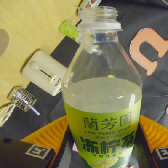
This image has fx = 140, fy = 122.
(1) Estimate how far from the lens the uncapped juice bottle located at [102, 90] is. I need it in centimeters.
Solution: 8.8 centimeters
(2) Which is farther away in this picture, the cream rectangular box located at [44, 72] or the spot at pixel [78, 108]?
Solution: the cream rectangular box located at [44, 72]
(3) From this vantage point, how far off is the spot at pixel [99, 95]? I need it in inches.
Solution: 3.5 inches
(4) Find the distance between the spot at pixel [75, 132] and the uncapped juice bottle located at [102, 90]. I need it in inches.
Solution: 2.1 inches
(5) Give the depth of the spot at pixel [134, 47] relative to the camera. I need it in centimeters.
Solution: 81.4 centimeters
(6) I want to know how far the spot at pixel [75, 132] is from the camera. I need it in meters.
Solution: 0.109 meters
